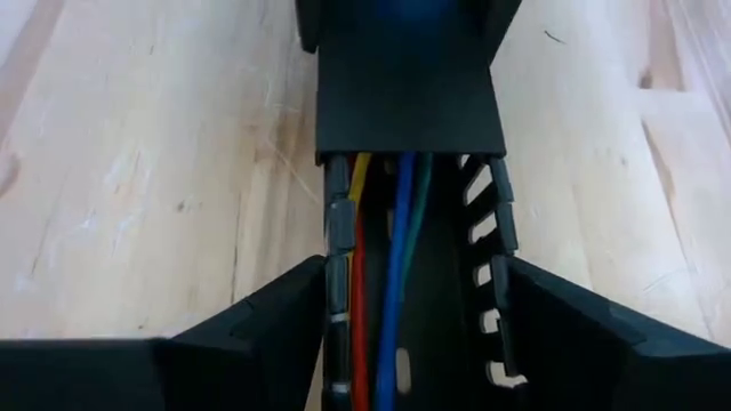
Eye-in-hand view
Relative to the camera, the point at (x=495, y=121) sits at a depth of 100 mm.
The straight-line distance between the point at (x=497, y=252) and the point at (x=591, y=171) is 91 mm.
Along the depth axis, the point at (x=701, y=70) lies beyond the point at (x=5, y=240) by 87 mm.
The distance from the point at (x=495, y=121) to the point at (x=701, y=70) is 184 mm.
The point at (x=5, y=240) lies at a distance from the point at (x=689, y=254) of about 245 mm.
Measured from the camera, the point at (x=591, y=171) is 158 mm away.
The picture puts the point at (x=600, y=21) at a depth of 203 mm.
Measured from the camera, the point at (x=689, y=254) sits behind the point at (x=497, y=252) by 52 mm.
